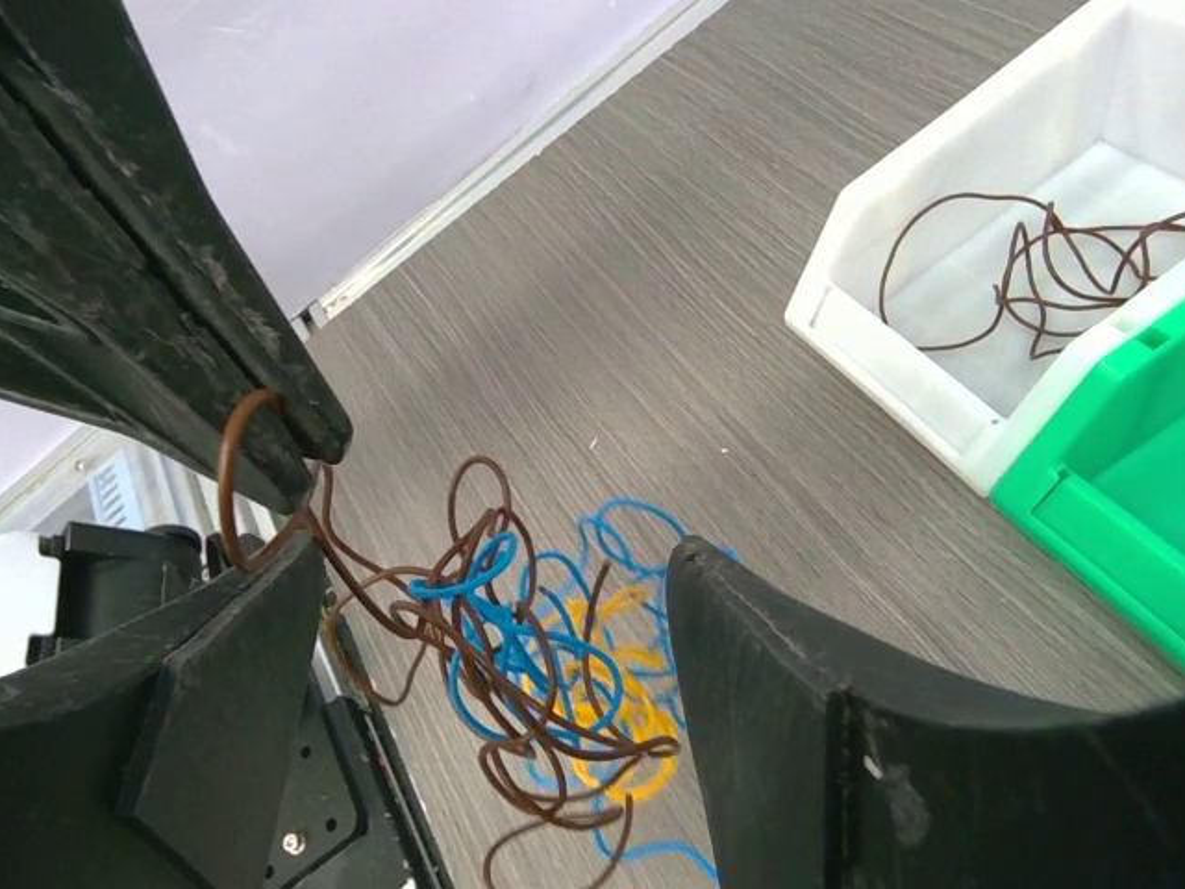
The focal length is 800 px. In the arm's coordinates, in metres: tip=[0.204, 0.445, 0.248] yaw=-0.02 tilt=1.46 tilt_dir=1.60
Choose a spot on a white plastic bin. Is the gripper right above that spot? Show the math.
White plastic bin: pixel (1134, 121)
Spot straight below the gripper: (488, 551)
Gap right in the picture ≈ 0.223 m
Gap up in the picture ≈ 0.246 m
Picture right, in the arm's axes = (cos(yaw), sin(yaw)) = (cos(-0.02), sin(-0.02)) = (1.000, -0.020)
Picture up, in the arm's axes = (-sin(yaw), cos(yaw)) = (0.020, 1.000)
Move = gap right × picture right + gap up × picture up = 0.223 × (1.000, -0.020) + 0.246 × (0.020, 1.000) = (0.228, 0.242) m
Target = tip + move = (0.204, 0.445) + (0.228, 0.242) = (0.432, 0.687) m
Distance to move = √(0.228² + 0.242²) = 0.332 m
Lined up (within 0.02 m)? 0.332 ≥ 0.02, so no
